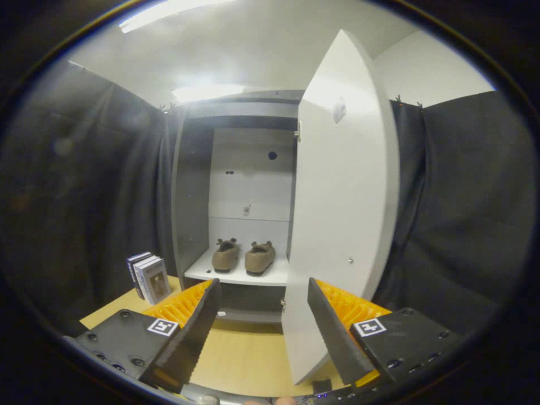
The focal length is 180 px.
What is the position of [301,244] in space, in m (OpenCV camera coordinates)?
(0.068, 0.104, 0.383)

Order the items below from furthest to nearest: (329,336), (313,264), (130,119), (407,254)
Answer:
(407,254), (130,119), (313,264), (329,336)

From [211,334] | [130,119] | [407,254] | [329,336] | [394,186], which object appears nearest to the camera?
[329,336]

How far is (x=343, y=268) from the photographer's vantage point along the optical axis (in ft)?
0.588

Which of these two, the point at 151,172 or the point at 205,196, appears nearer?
the point at 205,196

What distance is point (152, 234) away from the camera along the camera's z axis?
0.933 m

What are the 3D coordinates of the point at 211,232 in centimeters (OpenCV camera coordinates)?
(-25.6, 14.7, 77.1)

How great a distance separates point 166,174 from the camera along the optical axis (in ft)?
3.115

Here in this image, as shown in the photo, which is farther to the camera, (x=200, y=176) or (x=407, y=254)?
(x=407, y=254)

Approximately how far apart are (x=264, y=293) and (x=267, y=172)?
0.591m

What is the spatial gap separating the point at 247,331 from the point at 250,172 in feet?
2.468

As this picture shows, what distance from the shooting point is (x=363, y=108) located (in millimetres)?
146

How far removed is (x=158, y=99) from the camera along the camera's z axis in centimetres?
92.4

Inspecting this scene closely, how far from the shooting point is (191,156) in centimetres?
53.2

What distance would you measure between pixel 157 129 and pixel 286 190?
2.972 feet

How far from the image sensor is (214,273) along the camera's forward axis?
51.3cm

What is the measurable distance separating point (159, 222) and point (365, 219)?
1.097 metres

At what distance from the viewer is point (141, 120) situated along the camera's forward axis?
0.755 metres

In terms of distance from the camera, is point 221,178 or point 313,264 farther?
point 221,178

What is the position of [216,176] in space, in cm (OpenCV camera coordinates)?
(-23.1, -13.0, 76.4)

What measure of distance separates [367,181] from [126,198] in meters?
1.046

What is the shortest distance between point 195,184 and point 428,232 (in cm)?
107.6

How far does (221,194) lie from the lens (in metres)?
0.765
